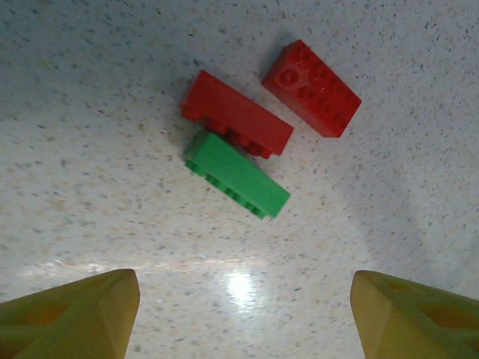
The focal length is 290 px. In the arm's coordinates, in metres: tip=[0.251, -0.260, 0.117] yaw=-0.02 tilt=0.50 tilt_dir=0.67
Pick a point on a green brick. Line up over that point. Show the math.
Green brick: at (210, 157)
Where the gripper would land: (182, 207)
Gap right in the picture: about 0.011 m
Gap up in the picture: about 0.034 m
Picture right, in the arm's axes = (cos(yaw), sin(yaw)) = (cos(-0.02), sin(-0.02)) = (1.000, -0.020)
Picture up, in the arm's axes = (-sin(yaw), cos(yaw)) = (0.020, 1.000)
Move = gap right * picture right + gap up * picture up = 0.011 * (1.000, -0.020) + 0.034 * (0.020, 1.000) = (0.012, 0.034) m
Target = tip + move = (0.251, -0.260) + (0.012, 0.034) = (0.263, -0.226) m
Length of the move = sqrt(0.012^2 + 0.034^2) = 0.036 m
Lined up already (within 0.02 m)? 0.036 >= 0.02, so no
